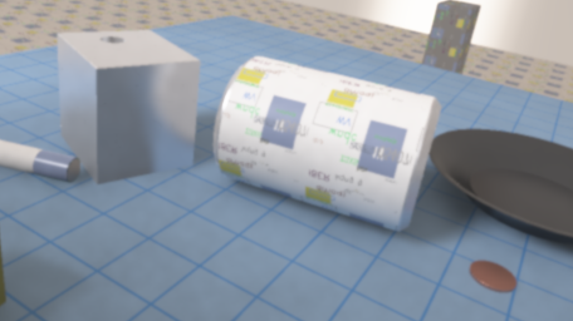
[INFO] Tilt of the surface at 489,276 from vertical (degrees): 90°
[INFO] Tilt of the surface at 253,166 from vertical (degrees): 17°
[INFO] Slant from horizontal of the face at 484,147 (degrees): 31°
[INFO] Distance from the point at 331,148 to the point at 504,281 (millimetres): 105 mm
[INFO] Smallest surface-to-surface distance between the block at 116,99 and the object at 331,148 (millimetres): 24 mm
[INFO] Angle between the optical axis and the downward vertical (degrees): 63°
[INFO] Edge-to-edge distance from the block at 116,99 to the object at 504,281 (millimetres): 168 mm
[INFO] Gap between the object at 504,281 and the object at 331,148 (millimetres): 35 mm
